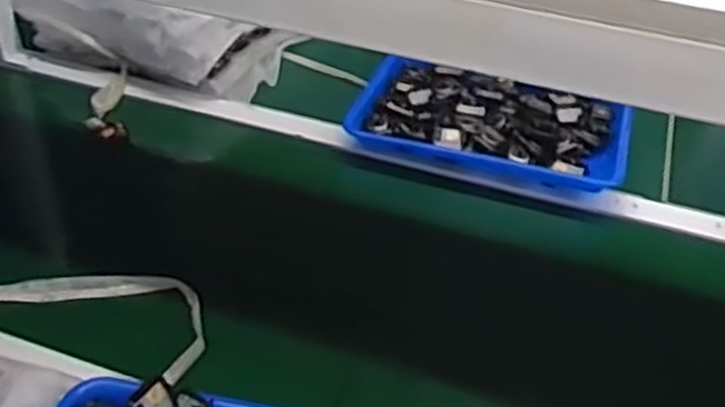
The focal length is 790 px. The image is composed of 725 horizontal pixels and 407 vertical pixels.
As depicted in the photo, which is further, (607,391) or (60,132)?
(60,132)

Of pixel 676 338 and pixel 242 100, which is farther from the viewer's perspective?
pixel 242 100

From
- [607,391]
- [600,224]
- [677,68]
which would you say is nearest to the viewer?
[677,68]

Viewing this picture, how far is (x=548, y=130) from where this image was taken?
939 millimetres

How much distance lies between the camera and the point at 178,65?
1016mm

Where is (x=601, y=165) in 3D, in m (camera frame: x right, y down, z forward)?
(0.277, -0.045, 0.917)

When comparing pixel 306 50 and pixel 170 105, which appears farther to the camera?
pixel 306 50

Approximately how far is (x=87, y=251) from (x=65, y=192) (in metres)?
0.09

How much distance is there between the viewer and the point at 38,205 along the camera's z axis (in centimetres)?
117.9

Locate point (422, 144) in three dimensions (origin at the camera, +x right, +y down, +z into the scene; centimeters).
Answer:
(7.0, -7.0, 92.7)

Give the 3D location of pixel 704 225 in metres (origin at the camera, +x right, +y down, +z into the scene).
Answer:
(0.375, 0.024, 0.870)

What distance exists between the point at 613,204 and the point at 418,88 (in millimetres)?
284

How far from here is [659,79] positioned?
1.259 feet

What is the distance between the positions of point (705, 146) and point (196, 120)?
2.183 feet

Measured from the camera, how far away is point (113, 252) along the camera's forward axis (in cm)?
119.0

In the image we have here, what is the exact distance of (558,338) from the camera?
2.739 ft

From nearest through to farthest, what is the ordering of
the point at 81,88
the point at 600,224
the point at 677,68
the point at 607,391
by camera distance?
the point at 677,68 < the point at 607,391 < the point at 600,224 < the point at 81,88

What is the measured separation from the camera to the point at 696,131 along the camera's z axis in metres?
1.03

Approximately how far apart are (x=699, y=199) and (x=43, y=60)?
2.912 ft

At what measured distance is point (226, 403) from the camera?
0.63 metres

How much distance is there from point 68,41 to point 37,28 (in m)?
0.04

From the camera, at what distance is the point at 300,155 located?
3.321ft

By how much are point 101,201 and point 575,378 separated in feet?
2.46
